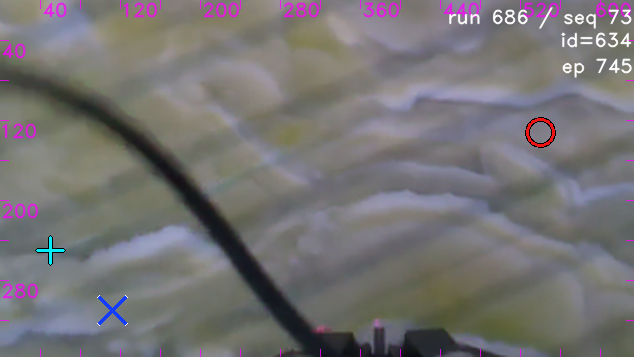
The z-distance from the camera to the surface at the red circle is 37.7 centimeters.
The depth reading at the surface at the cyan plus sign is 39.3 centimeters.
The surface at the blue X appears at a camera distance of 39.4 centimeters.
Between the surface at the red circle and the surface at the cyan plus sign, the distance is 23.1 centimeters.
